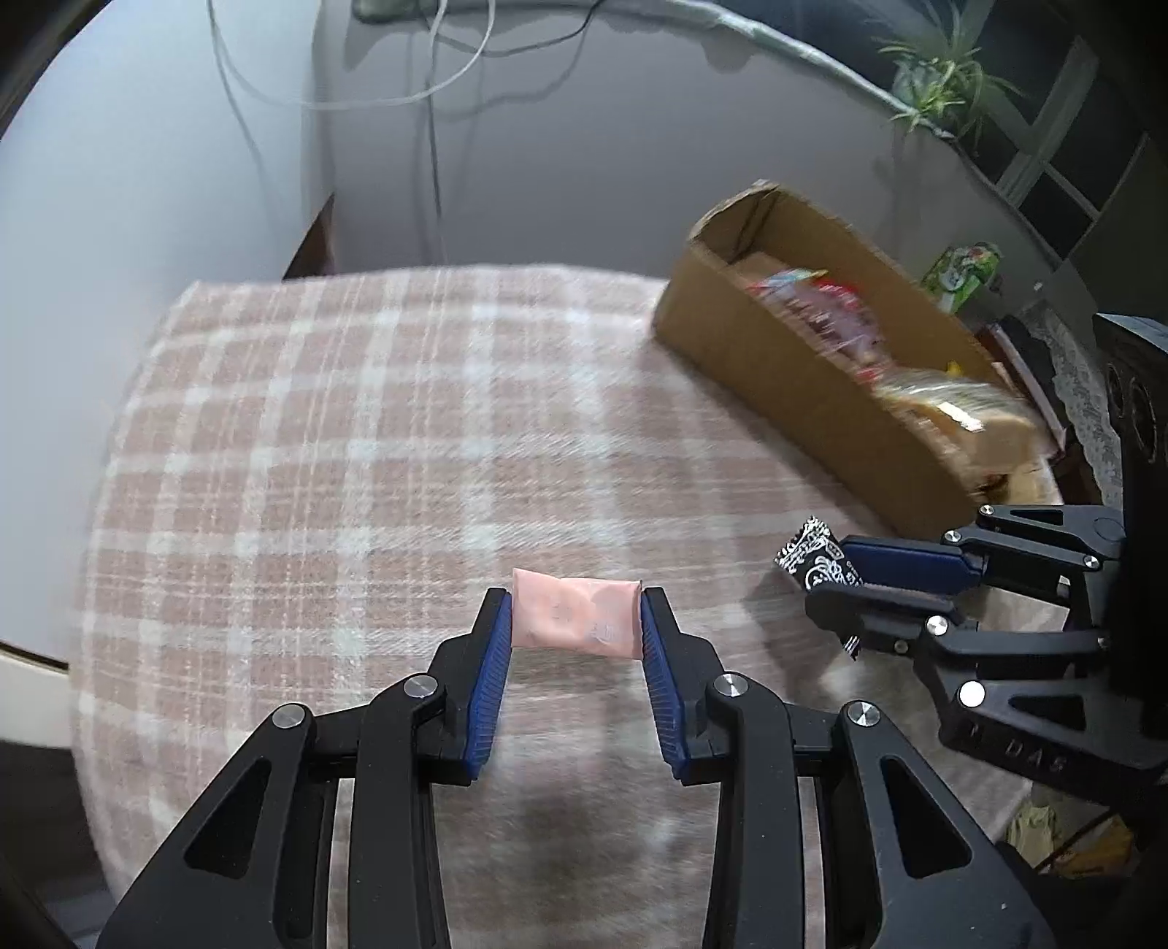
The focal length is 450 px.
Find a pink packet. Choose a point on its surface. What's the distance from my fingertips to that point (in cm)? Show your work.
Where the fingertips would meet: at (575, 602), depth ≈ 13.1 cm
Pink packet: at (577, 614), depth ≈ 12.0 cm
Ahead = object depth - fingertip depth = 12.0 - 13.1 = -1.1 cm
Right of the fingertips ≈ 0.1 cm
Down from the fingertips ≈ 0.1 cm
Distance = √(ahead² + right² + down²) = √((-1.1)² + 0.1² + 0.1²) = 1.1 cm
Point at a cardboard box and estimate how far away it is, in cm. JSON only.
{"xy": [760, 354], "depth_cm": 20.6}
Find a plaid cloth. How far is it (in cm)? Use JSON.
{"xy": [334, 459], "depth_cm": 16.8}
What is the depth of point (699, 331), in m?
0.22
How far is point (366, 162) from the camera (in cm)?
45.4
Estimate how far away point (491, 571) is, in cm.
16.0
